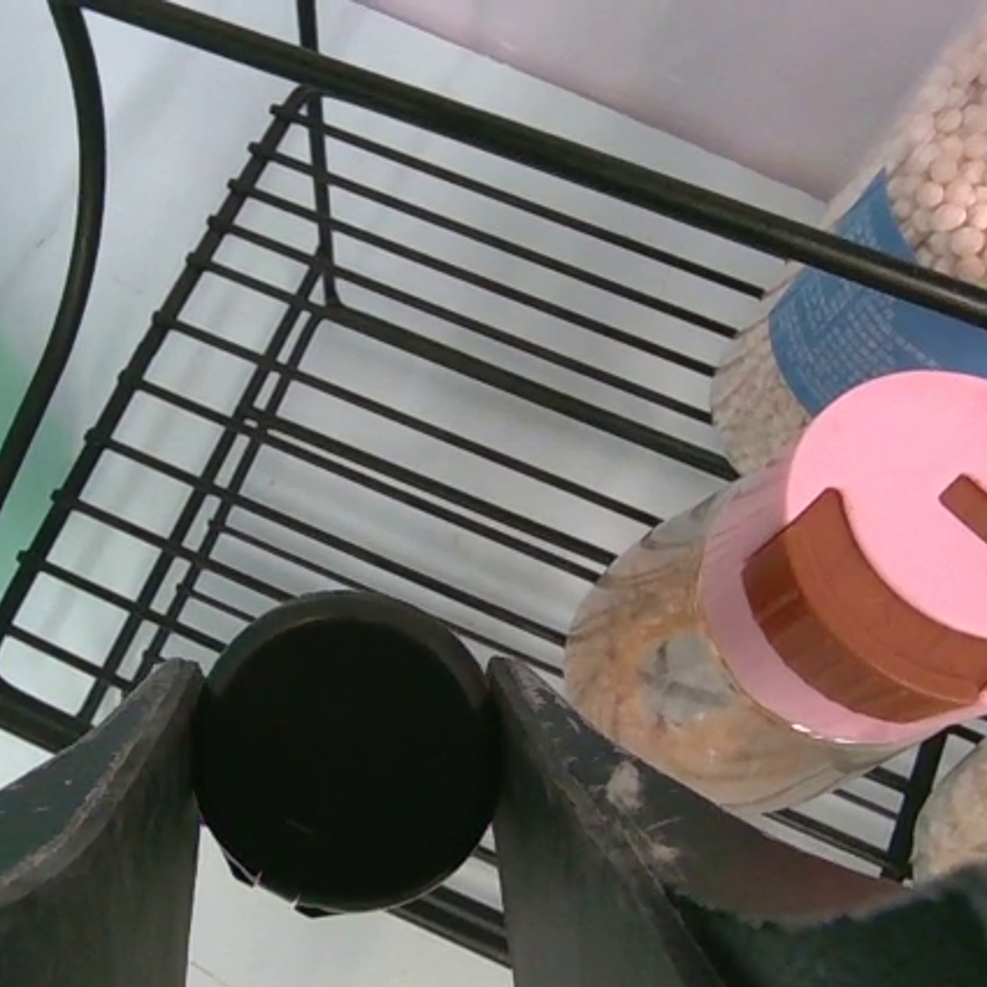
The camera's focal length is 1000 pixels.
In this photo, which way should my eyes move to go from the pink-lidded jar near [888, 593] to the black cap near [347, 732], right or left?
Left
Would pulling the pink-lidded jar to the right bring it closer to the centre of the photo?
No
